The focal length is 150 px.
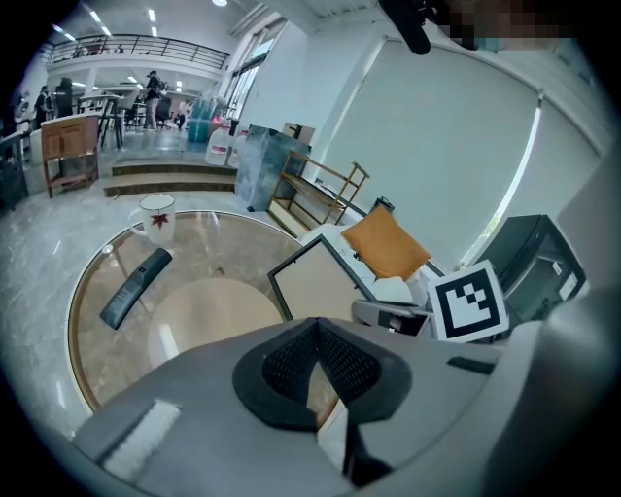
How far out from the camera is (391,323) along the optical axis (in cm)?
15.6

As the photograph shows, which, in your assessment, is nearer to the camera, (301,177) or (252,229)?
(252,229)

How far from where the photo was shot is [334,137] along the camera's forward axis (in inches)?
55.20

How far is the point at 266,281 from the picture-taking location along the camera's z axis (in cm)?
55.1

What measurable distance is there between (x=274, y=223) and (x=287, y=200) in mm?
340

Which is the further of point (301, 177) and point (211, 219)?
point (301, 177)

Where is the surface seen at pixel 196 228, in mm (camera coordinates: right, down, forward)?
(-358, -63, 395)

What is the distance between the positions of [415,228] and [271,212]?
4.491ft

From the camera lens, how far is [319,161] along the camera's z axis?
1.54 metres

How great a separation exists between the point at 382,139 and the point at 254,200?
4.496 ft

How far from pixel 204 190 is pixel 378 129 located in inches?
74.37

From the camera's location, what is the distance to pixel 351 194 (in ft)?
4.91

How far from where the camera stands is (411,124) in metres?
0.90

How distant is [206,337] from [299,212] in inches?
55.35

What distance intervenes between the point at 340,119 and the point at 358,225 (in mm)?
1282

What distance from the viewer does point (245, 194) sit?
1386mm

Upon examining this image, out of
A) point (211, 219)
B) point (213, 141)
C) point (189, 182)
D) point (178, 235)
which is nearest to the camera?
point (178, 235)

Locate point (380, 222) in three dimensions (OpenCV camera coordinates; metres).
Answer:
(0.497, -0.187, 0.973)

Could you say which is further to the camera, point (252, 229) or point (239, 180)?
point (239, 180)

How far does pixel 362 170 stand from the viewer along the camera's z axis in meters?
0.98

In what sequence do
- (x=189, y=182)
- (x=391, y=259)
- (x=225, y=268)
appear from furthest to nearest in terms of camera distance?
1. (x=189, y=182)
2. (x=391, y=259)
3. (x=225, y=268)

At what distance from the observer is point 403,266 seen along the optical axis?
0.83m

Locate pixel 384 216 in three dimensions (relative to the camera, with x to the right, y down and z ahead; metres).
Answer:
(0.538, -0.234, 0.987)
